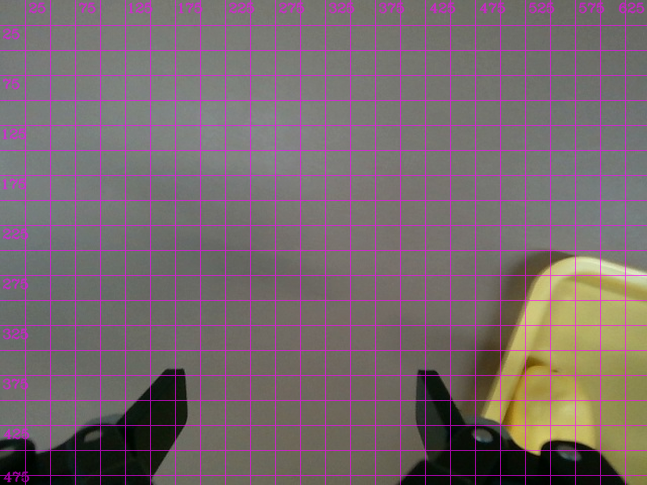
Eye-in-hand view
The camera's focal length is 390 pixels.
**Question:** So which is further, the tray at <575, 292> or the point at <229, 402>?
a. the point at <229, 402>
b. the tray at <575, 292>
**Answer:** a.

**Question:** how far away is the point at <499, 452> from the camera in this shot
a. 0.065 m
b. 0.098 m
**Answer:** b.

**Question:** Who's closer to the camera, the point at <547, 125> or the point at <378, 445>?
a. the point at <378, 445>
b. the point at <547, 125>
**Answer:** b.

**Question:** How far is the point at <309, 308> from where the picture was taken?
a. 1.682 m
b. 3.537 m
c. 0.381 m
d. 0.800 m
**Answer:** c.

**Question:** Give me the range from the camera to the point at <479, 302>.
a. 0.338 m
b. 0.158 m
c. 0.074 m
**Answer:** a.

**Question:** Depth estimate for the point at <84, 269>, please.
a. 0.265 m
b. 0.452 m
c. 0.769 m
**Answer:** b.

